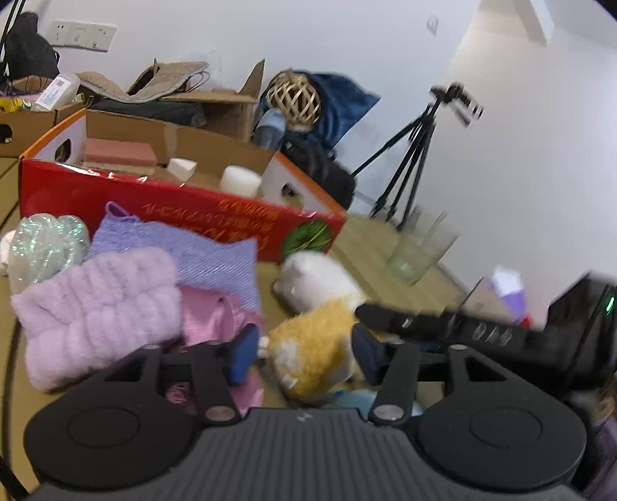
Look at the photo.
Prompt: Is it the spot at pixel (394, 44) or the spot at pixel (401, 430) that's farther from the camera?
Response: It's the spot at pixel (394, 44).

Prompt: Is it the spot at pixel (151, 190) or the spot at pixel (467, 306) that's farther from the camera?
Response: It's the spot at pixel (467, 306).

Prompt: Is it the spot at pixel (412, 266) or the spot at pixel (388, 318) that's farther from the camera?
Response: It's the spot at pixel (412, 266).

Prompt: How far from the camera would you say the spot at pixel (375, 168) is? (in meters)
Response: The depth is 1.310 metres.

